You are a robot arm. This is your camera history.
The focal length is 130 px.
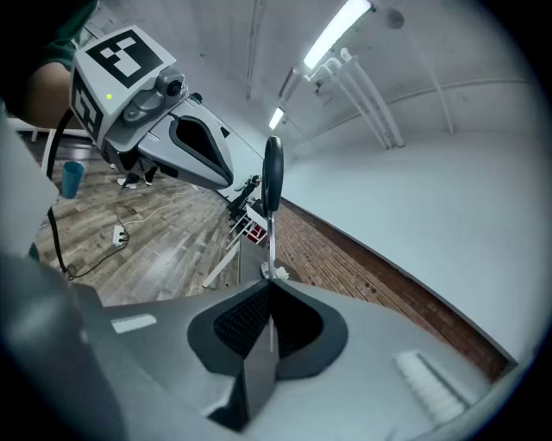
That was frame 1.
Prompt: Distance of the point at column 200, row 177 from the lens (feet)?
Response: The point at column 200, row 177 sits about 0.4 feet away.

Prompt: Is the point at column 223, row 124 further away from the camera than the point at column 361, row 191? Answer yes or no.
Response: Yes

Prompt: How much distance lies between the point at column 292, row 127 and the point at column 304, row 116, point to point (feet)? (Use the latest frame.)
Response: The distance is about 2.5 feet.

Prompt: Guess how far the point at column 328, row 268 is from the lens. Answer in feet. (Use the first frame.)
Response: About 4.0 feet from the camera.

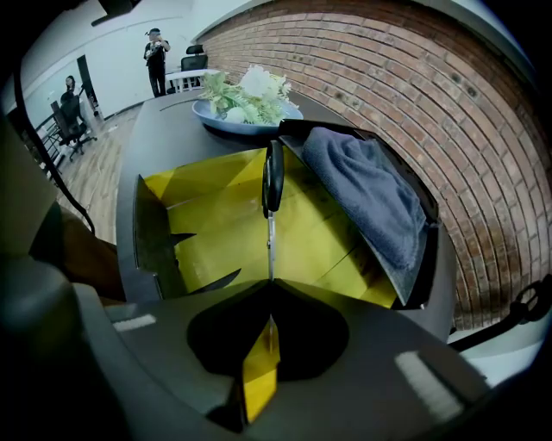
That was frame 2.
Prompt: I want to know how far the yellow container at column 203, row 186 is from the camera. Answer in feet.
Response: The yellow container at column 203, row 186 sits about 0.4 feet away.

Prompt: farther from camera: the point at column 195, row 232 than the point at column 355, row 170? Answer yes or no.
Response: Yes

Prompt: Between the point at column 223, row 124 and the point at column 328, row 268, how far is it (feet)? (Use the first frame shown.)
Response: About 16.9 feet apart.

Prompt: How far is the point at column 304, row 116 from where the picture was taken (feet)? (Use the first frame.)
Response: About 8.6 feet.

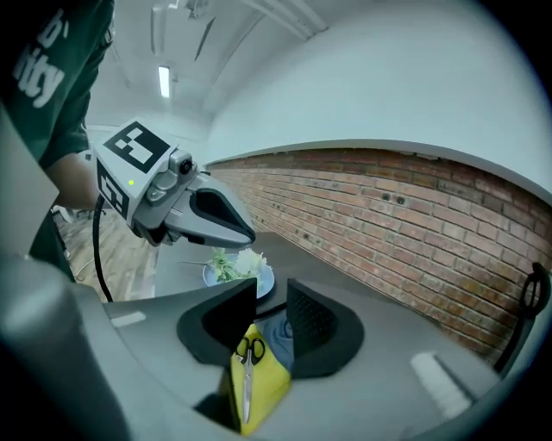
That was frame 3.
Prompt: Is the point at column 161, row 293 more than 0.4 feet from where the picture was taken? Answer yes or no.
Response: Yes

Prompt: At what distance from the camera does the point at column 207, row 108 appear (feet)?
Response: The point at column 207, row 108 sits about 9.6 feet away.

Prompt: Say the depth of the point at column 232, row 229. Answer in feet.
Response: The camera is 0.5 feet from the point at column 232, row 229.

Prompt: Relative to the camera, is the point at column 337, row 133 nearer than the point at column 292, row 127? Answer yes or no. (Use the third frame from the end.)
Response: Yes

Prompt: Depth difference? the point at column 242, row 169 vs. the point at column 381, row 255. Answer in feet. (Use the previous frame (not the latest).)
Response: Estimated 0.2 feet.

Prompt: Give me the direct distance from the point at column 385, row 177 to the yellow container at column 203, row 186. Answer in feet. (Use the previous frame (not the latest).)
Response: They're about 0.6 feet apart.

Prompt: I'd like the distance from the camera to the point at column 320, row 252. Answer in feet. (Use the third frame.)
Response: The point at column 320, row 252 sits about 2.6 feet away.

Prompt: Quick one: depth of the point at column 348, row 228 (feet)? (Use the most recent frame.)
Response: The point at column 348, row 228 sits about 2.2 feet away.

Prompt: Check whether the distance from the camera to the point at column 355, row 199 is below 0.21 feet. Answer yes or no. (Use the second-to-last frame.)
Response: No

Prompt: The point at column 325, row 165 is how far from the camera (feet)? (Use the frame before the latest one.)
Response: Roughly 0.3 feet from the viewpoint.

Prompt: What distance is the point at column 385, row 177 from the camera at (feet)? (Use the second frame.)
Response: Its depth is about 0.3 feet.

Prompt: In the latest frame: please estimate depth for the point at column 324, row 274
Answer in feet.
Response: Maybe 2.0 feet.

